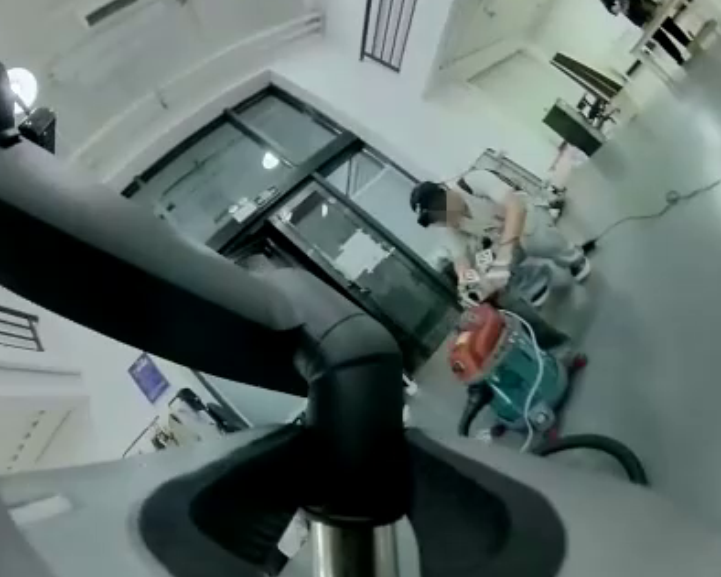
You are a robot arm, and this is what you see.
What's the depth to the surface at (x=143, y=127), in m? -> approximately 3.044 m
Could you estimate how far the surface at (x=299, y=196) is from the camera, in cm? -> approximately 338.1 cm
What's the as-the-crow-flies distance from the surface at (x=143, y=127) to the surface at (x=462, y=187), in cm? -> approximately 434.5 cm
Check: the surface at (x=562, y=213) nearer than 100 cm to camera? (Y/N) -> N
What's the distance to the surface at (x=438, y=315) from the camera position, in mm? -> approximately 3093 mm
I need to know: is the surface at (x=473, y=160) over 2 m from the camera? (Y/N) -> Y
